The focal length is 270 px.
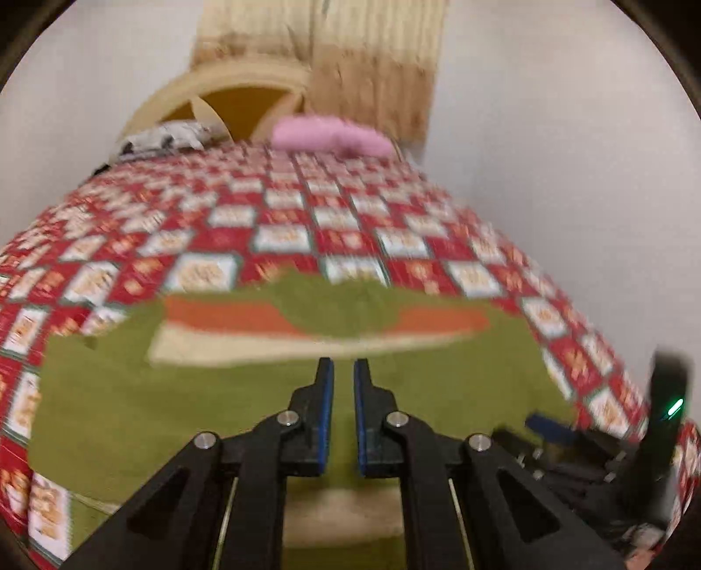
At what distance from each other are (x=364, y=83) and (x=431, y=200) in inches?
42.69

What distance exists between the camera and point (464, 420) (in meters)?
0.175

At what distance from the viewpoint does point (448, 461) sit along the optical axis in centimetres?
6.5

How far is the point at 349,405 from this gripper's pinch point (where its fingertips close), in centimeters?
5.9

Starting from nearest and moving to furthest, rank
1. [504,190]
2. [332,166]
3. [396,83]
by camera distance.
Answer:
[332,166] < [396,83] < [504,190]

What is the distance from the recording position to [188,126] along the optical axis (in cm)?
92.2

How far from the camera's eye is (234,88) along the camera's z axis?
1.037m

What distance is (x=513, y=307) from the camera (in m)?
0.320

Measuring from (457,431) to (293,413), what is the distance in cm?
14.3

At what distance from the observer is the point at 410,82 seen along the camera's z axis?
116.9 centimetres

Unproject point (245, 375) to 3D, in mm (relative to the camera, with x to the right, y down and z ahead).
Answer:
(-71, 54, 184)

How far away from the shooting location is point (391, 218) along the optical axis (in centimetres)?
48.8

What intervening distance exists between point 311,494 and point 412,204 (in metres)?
0.595

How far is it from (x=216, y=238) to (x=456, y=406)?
35.4 centimetres

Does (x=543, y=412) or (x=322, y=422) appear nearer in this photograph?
(x=322, y=422)

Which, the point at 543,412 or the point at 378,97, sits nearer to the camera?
the point at 543,412

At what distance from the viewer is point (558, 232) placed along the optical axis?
40.66 inches

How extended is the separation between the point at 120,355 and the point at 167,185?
0.580 meters

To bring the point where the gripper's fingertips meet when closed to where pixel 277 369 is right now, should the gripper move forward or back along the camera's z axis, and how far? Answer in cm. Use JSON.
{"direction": "forward", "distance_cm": 6.4}

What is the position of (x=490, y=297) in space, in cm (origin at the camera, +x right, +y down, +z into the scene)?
(19.9, -0.6, 32.9)

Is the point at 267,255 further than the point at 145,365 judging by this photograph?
Yes

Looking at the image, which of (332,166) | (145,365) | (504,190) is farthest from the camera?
(504,190)

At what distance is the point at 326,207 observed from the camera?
1.587 feet

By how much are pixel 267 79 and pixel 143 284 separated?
1.432 meters

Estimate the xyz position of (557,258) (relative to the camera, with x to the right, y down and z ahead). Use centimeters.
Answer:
(110.6, -22.4, 106.7)

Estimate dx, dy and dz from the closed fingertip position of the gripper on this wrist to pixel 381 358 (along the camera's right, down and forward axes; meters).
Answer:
(0.032, 0.011, 0.088)

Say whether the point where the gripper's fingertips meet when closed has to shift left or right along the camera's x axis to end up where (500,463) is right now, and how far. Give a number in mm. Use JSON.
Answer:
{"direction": "right", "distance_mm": 44}
